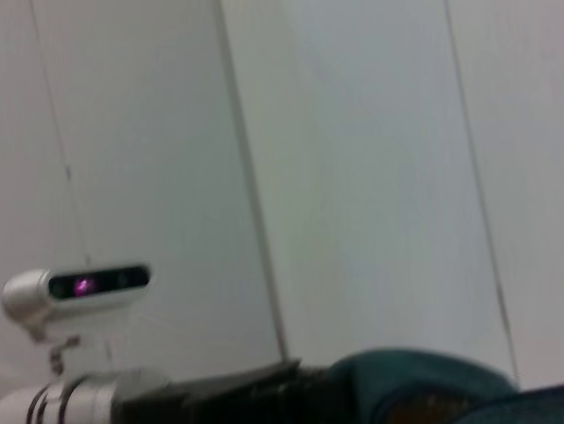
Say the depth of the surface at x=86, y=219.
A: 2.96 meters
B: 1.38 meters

B: 1.38 meters

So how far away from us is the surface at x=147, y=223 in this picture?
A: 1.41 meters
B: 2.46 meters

A: 1.41 meters

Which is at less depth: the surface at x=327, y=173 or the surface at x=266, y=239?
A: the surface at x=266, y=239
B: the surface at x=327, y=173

B: the surface at x=327, y=173

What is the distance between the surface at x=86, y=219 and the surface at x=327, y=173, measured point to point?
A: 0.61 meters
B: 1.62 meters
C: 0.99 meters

A: 0.61 meters

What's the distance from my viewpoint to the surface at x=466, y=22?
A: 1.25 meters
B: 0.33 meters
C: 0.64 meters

C: 0.64 meters

